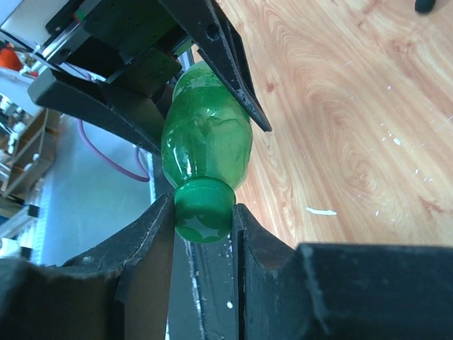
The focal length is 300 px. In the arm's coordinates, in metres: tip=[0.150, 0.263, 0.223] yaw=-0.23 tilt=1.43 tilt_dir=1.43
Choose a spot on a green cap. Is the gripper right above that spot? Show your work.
Green cap: pixel (205, 197)
Spot straight below the gripper: (204, 204)
Gap right in the image ≈ 0.007 m
Gap up in the image ≈ -0.001 m
Image right, in the arm's axes = (cos(yaw), sin(yaw)) = (cos(-0.23), sin(-0.23)) = (0.974, -0.228)
Image up, in the arm's axes = (-sin(yaw), cos(yaw)) = (0.228, 0.974)
Move = gap right * image right + gap up * image up = 0.007 * (0.974, -0.228) + (-0.001) * (0.228, 0.974) = (0.007, -0.003) m
New position = tip + move = (0.150, 0.263) + (0.007, -0.003) = (0.157, 0.260) m
Length of the move = sqrt(0.007^2 + (-0.003)^2) = 0.008 m
Lined up (within 0.02 m)? 0.008 < 0.02, so yes
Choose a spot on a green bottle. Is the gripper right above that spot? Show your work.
Green bottle: pixel (207, 132)
Spot straight below the gripper: (204, 204)
Gap right in the image ≈ 0.004 m
Gap up in the image ≈ 0.040 m
Image right, in the arm's axes = (cos(yaw), sin(yaw)) = (cos(-0.23), sin(-0.23)) = (0.974, -0.228)
Image up, in the arm's axes = (-sin(yaw), cos(yaw)) = (0.228, 0.974)
Move = gap right * image right + gap up * image up = 0.004 * (0.974, -0.228) + 0.040 * (0.228, 0.974) = (0.013, 0.038) m
New position = tip + move = (0.150, 0.263) + (0.013, 0.038) = (0.163, 0.301) m
Length of the move = sqrt(0.013^2 + 0.038^2) = 0.040 m
Lined up (within 0.02 m)? 0.040 >= 0.02, so no
